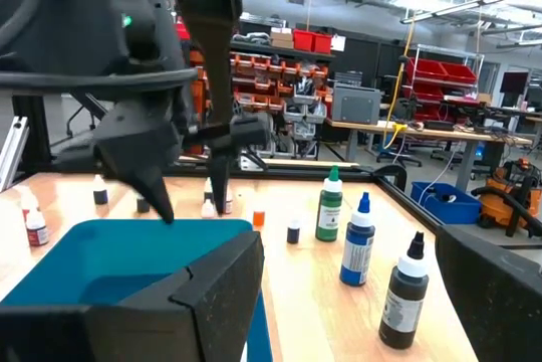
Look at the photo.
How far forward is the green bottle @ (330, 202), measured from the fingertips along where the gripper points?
Ignoring sideways offset, the green bottle @ (330, 202) is ahead of the fingertips along the approach axis by 13.7 inches.
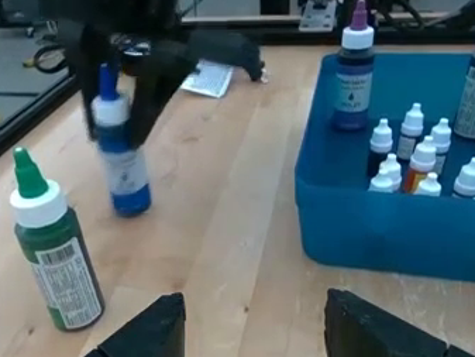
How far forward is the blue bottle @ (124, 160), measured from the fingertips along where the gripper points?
Ignoring sideways offset, the blue bottle @ (124, 160) is ahead of the fingertips along the approach axis by 9.9 inches.
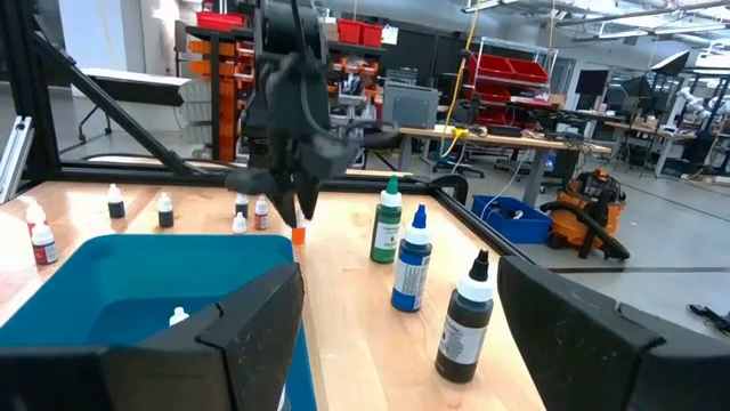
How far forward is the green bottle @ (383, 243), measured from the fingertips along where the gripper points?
Ignoring sideways offset, the green bottle @ (383, 243) is ahead of the fingertips along the approach axis by 13.9 inches.
